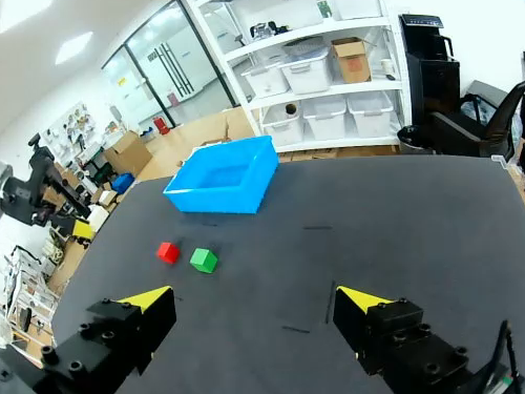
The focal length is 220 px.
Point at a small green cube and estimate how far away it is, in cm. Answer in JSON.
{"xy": [203, 261], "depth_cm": 34.7}
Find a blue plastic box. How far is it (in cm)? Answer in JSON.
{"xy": [226, 177], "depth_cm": 54.6}
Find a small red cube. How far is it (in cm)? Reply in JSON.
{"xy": [167, 253], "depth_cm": 40.2}
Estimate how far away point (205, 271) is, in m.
0.365
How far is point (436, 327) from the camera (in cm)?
17.2
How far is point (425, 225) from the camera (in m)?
0.262
